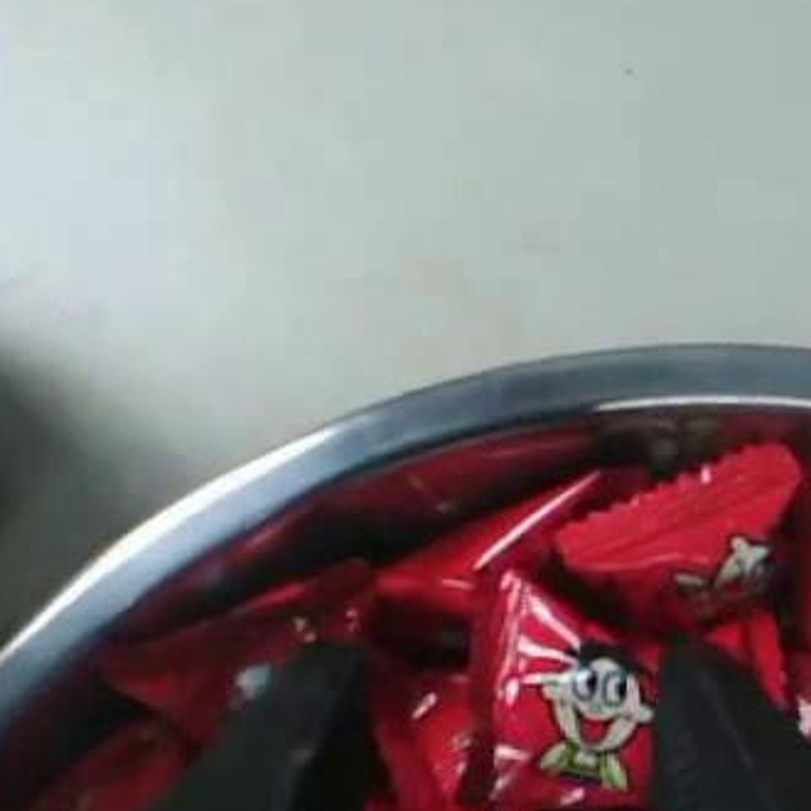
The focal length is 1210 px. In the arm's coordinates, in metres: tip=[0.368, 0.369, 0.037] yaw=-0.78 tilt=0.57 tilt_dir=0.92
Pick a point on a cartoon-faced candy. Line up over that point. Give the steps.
Cartoon-faced candy: pixel (588, 701)
Going straight down, the gripper lands at: (523, 714)
Gap right in the image ≈ 0.007 m
Gap up in the image ≈ 0.001 m
Image right, in the arm's axes = (cos(yaw), sin(yaw)) = (cos(-0.78), sin(-0.78)) = (0.711, -0.703)
Image up, in the arm's axes = (-sin(yaw), cos(yaw)) = (0.703, 0.711)
Move = gap right × image right + gap up × image up = 0.007 × (0.711, -0.703) + 0.001 × (0.703, 0.711) = (0.006, -0.004) m
Goal = tip + move = (0.368, 0.369) + (0.006, -0.004) = (0.374, 0.365) m
Length of the move = √(0.006² + (-0.004)²) = 0.007 m
Lined up before moving (within 0.02 m)? 0.007 < 0.02, so yes
